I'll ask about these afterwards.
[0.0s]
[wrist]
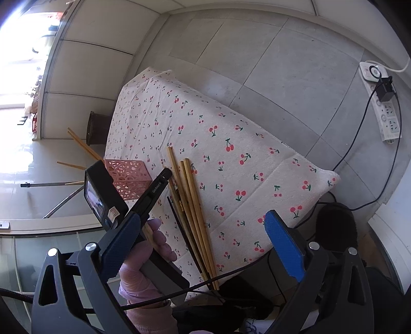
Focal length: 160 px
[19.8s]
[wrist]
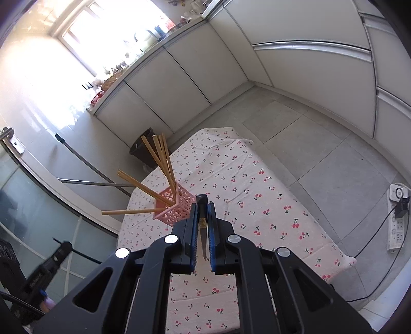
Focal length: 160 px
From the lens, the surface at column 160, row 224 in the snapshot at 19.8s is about 46.1 cm away.
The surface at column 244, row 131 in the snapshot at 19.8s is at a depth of 93.7 cm.
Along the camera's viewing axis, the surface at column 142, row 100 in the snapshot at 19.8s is 112.0 cm out.
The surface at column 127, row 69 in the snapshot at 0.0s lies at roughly 95.7 cm from the camera.
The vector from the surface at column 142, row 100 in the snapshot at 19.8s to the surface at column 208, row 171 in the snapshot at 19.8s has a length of 99.4 cm.
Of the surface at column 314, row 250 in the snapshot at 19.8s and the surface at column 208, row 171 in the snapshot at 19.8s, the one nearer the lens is the surface at column 314, row 250 in the snapshot at 19.8s.
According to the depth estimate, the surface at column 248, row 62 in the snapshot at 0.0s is 43.9 cm from the camera.
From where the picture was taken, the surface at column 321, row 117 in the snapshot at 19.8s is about 61.0 cm away.
